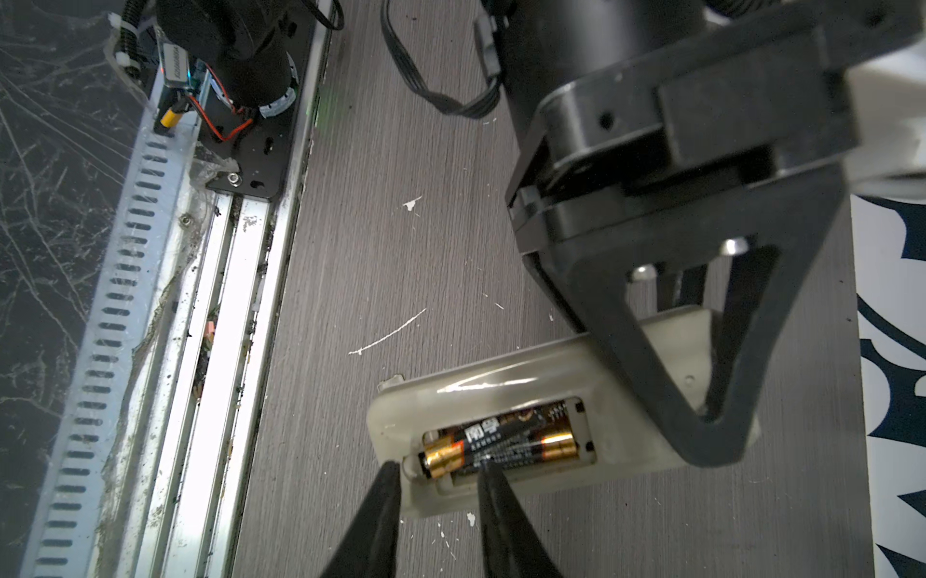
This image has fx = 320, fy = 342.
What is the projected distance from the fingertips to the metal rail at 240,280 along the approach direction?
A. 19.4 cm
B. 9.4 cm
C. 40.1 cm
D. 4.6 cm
A.
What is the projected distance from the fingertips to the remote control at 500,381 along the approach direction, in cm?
2.4 cm
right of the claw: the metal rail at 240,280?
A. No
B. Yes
A.
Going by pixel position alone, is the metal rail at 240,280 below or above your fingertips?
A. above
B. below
A.
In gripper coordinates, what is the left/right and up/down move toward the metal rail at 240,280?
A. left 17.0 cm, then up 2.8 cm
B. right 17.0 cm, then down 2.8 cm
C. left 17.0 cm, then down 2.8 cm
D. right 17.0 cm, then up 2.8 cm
C.
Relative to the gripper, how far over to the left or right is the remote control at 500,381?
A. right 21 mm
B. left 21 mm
A.
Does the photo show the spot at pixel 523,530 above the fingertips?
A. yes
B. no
B.
